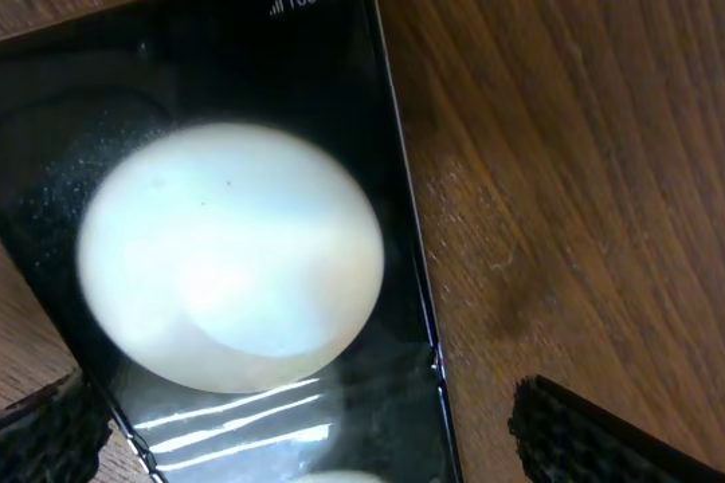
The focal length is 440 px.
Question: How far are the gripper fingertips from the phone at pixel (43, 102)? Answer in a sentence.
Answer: The phone at pixel (43, 102) lies roughly 76 millimetres from the fingertips.

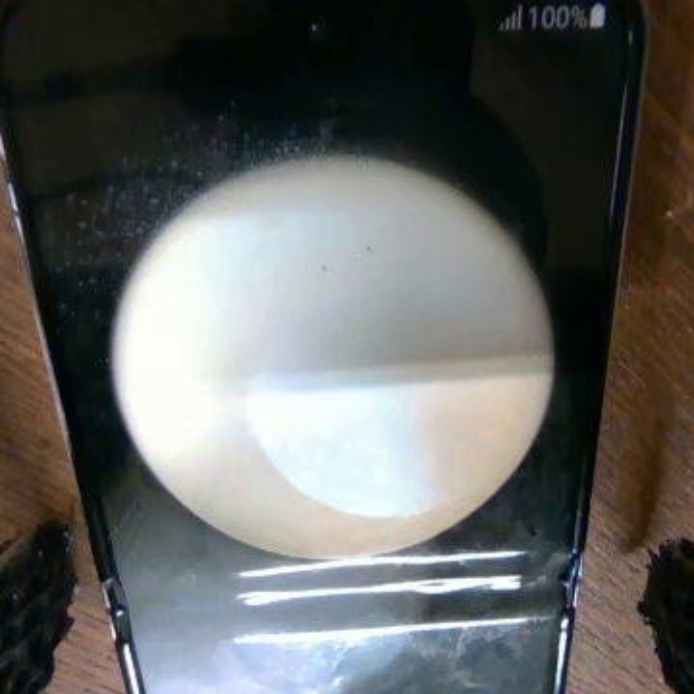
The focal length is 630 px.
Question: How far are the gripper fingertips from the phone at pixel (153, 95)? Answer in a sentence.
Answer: The phone at pixel (153, 95) lies roughly 71 millimetres from the fingertips.

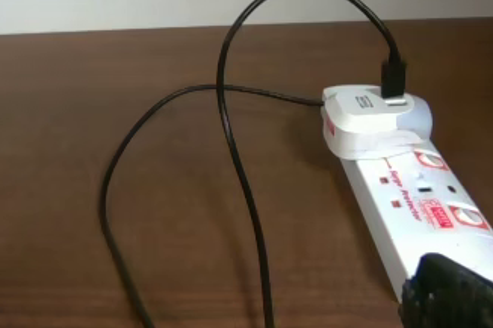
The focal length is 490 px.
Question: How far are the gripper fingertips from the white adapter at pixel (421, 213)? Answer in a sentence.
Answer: The white adapter at pixel (421, 213) lies roughly 251 millimetres from the fingertips.

